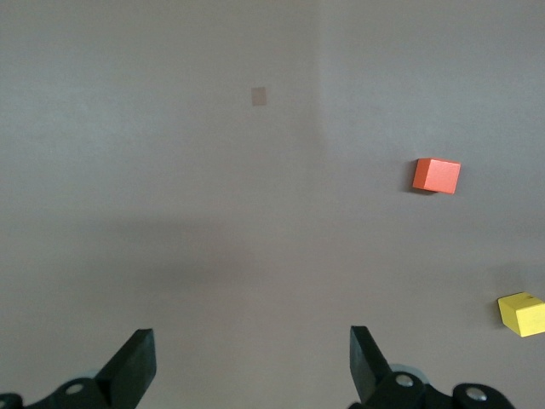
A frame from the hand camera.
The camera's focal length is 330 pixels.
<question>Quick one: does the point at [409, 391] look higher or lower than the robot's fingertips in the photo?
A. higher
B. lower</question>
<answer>B</answer>
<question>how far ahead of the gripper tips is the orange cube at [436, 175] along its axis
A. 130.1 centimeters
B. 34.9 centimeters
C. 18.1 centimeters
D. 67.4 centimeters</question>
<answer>B</answer>
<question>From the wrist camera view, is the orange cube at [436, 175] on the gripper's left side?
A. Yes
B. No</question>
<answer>B</answer>
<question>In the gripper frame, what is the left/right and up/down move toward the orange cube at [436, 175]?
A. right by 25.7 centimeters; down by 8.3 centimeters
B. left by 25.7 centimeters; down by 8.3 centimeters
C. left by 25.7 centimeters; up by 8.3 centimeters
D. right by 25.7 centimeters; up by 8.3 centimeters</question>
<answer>D</answer>
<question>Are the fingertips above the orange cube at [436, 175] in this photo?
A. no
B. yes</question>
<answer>A</answer>
